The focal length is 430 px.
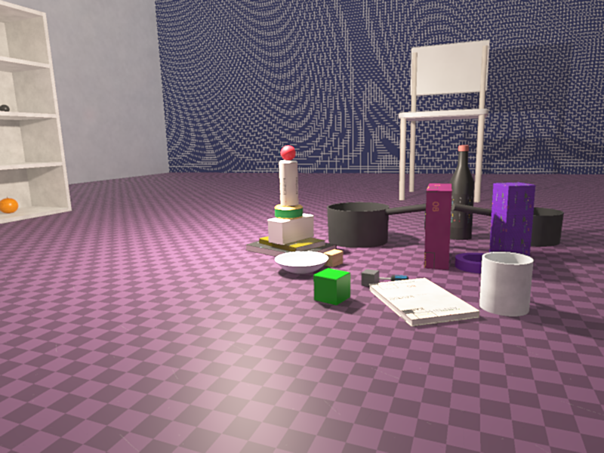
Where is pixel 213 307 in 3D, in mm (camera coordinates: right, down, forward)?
(-181, 165, 874)

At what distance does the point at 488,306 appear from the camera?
0.818 m

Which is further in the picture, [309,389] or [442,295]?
[442,295]

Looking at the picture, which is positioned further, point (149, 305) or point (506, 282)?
point (149, 305)

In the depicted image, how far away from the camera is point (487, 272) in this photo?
2.662 ft

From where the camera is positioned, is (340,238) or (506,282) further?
(340,238)

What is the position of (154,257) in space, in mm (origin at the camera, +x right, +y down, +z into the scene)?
(-437, 93, 1270)

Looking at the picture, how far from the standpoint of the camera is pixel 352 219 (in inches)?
51.40

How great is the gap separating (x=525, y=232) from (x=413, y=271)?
0.338m

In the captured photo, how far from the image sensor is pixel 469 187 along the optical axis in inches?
53.44

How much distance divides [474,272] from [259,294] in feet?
1.736

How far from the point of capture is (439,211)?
1.061 meters

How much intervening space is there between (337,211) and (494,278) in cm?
60.1

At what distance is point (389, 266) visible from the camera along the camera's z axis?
3.680 ft

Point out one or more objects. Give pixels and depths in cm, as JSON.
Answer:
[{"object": "book", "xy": [423, 302], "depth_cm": 83.8}, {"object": "box", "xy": [290, 229], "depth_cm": 125.4}, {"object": "bottle", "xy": [462, 197], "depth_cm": 136.3}, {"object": "block", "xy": [369, 277], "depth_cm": 96.7}]

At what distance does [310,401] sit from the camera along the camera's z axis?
552 mm

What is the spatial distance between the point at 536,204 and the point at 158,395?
2030 millimetres

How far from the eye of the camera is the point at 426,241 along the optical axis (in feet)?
3.558
